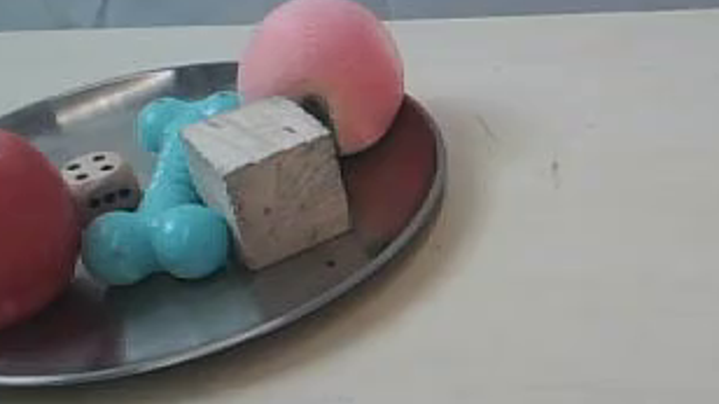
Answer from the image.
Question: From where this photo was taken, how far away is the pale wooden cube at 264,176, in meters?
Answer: Around 0.469 meters.

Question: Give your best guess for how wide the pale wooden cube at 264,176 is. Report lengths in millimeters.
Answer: I'd put it at 59 millimeters.

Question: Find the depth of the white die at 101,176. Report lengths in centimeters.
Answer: Close to 51.6 centimeters.

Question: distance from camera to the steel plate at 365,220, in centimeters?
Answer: The depth is 51.1 centimeters.

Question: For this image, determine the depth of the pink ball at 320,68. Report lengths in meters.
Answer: The pink ball at 320,68 sits about 0.525 meters away.

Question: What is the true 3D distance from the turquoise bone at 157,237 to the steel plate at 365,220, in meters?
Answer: Roughly 0.088 meters.

